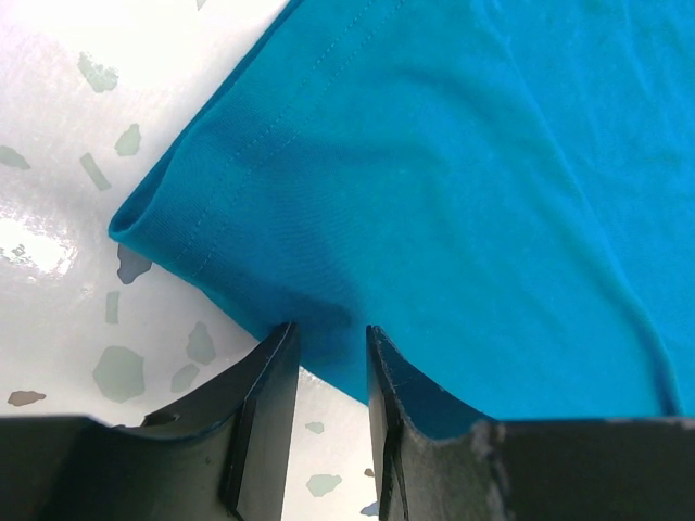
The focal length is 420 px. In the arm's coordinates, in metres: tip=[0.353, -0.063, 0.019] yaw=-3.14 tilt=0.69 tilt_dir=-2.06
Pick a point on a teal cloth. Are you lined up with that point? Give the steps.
Teal cloth: at (462, 176)
Spot straight below the gripper: (323, 324)
Gap right in the picture ~ 0.056 m
Gap up in the picture ~ 0.053 m
Picture right, in the arm's axes = (cos(yaw), sin(yaw)) = (cos(-3.14), sin(-3.14)) = (-1.000, -0.002)
Picture up, in the arm's axes = (-sin(yaw), cos(yaw)) = (0.002, -1.000)
Move = gap right * picture right + gap up * picture up = 0.056 * (-1.000, -0.002) + 0.053 * (0.002, -1.000) = (-0.056, -0.053) m
Goal = tip + move = (0.353, -0.063) + (-0.056, -0.053) = (0.297, -0.116) m
Length of the move = sqrt((-0.056)**2 + (-0.053)**2) = 0.077 m
Lined up (within 0.02 m)? 0.077 >= 0.02, so no
